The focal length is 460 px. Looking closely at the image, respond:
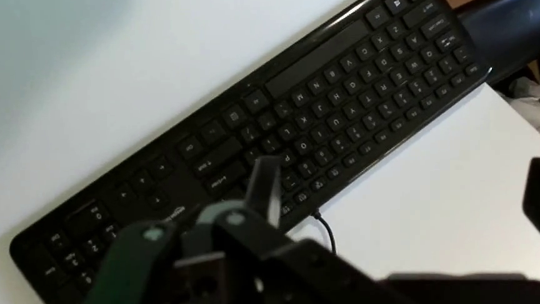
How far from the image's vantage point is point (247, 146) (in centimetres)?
42.1

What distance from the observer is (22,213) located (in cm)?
42.1

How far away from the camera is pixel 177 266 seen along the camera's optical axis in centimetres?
11.1

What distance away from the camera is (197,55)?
427 mm

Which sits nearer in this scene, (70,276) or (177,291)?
(177,291)

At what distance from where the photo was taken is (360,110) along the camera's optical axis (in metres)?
0.425

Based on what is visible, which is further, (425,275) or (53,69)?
(425,275)

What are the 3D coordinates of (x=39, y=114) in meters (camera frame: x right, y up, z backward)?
(-0.198, 0.033, -0.417)

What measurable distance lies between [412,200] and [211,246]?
1.246 ft

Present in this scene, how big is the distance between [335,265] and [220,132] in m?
0.332

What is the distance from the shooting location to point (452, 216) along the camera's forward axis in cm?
46.4

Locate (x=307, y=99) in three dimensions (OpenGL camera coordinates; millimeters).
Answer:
(35, 49, -420)

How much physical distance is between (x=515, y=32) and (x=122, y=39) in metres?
0.437

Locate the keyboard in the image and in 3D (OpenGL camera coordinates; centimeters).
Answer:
[260,126], at (-0.8, 2.4, -41.9)

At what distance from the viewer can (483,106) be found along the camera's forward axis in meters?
0.460

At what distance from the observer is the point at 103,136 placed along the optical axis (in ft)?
1.389

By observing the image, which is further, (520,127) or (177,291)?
(520,127)

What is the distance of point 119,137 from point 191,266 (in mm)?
334
